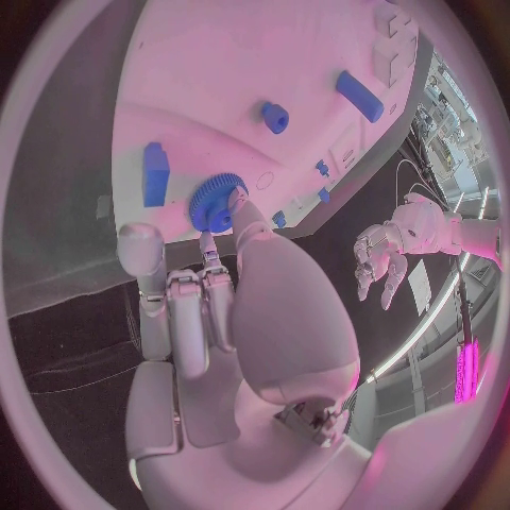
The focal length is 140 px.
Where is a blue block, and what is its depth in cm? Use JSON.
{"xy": [155, 172], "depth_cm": 5.7}
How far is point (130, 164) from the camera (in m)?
0.064
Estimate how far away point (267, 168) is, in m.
0.141
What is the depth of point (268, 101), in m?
0.071
